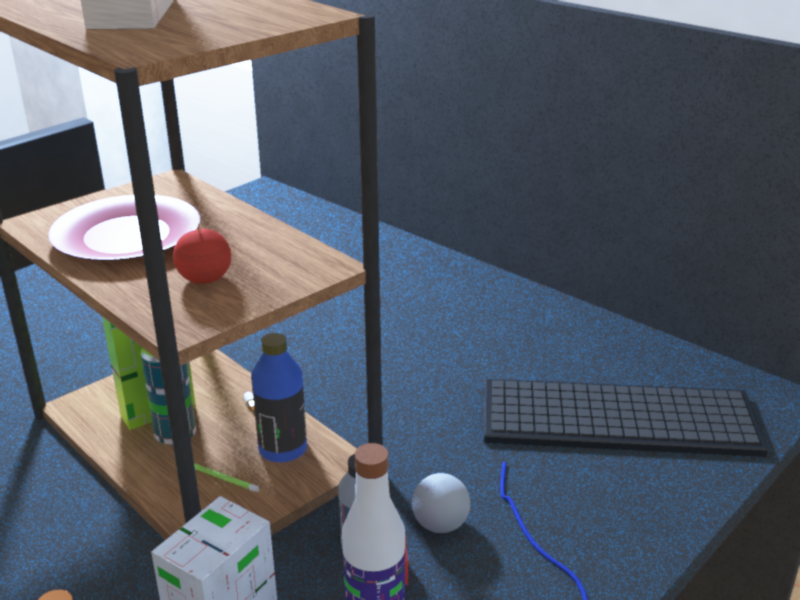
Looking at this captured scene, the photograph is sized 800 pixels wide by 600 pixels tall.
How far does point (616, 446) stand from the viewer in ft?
4.020

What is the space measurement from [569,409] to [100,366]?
67.9 centimetres

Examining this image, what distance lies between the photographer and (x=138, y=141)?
30.90 inches

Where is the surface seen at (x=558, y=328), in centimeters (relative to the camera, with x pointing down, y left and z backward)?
(4.4, -24.6, -148.6)

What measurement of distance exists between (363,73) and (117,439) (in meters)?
0.596

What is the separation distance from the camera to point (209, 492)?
113.9 cm

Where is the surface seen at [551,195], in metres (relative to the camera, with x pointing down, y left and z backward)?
(-0.166, -0.241, -1.522)

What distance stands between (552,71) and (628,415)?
0.528 meters

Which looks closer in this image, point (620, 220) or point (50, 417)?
point (50, 417)

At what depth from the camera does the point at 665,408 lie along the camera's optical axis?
4.191ft

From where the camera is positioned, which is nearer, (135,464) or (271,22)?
(271,22)

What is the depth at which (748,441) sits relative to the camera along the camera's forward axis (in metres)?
1.216

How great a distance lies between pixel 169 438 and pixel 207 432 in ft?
0.174

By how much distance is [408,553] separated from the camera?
42.27 inches

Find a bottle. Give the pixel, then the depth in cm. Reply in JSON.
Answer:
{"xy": [278, 402], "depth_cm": 114.1}

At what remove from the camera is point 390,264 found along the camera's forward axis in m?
1.673

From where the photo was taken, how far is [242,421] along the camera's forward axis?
1259mm
